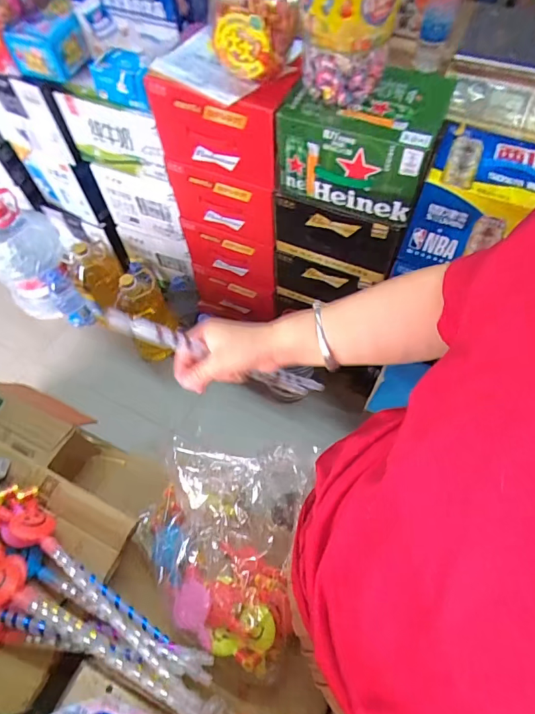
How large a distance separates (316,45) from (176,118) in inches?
12.59

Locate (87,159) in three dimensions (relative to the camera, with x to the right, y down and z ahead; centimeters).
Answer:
(-51.8, -56.8, 125.6)

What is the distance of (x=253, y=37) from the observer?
2.419 feet

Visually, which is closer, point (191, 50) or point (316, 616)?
point (316, 616)

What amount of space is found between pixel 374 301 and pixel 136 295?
41.75 inches

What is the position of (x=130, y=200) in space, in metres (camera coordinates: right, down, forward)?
(-0.414, -0.473, 1.312)

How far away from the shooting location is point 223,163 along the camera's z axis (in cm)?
93.1

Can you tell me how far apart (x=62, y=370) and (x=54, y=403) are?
832mm

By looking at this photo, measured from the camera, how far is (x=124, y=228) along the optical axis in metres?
1.431

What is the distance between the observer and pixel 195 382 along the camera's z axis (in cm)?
49.1

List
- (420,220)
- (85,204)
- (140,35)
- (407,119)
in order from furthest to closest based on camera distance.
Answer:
(85,204) → (140,35) → (420,220) → (407,119)

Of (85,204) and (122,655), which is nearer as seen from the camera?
(122,655)

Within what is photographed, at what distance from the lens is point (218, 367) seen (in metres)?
0.468

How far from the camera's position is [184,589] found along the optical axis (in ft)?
1.976

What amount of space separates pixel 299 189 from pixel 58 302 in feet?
3.527

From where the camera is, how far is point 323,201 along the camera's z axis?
877mm

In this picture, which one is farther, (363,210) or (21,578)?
(363,210)

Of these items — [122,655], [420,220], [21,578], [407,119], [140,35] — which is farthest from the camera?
[140,35]

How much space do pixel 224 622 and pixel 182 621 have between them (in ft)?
0.197

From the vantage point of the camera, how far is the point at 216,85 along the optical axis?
0.842 meters

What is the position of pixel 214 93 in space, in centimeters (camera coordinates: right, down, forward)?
(-10.0, -49.6, 82.3)

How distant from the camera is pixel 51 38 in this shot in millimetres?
1038

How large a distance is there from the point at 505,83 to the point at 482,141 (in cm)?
11.9
